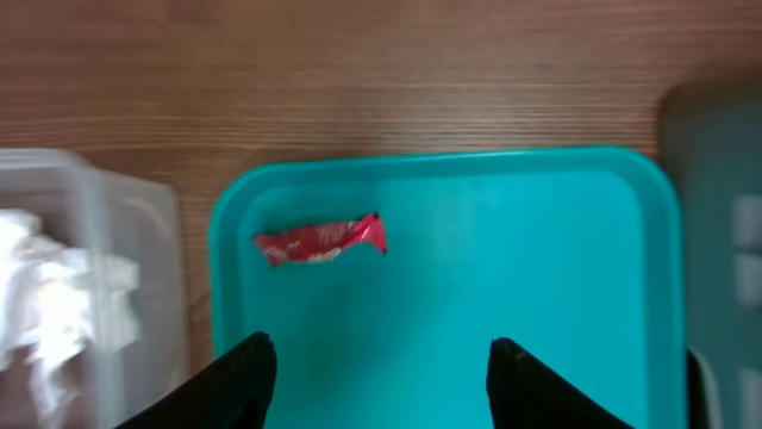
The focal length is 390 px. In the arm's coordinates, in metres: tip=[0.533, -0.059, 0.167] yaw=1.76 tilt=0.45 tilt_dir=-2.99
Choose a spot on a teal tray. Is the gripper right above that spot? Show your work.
Teal tray: at (537, 262)
Going straight down, the gripper lands at: (377, 265)
Gap right in the picture ≈ 0.106 m
Gap up in the picture ≈ 0.002 m
Picture right, in the arm's axes = (cos(yaw), sin(yaw)) = (cos(1.76), sin(1.76)) = (-0.188, 0.982)
Picture up, in the arm's axes = (-sin(yaw), cos(yaw)) = (-0.982, -0.188)
Move = gap right · picture right + gap up · picture up = 0.106 · (-0.188, 0.982) + 0.002 · (-0.982, -0.188) = (-0.022, 0.104) m
New position = tip + move = (0.533, -0.059) + (-0.022, 0.104) = (0.511, 0.045) m
Distance to move = √((-0.022)² + 0.104²) = 0.106 m
Lined up (within 0.02 m)? 0.106 ≥ 0.02, so no
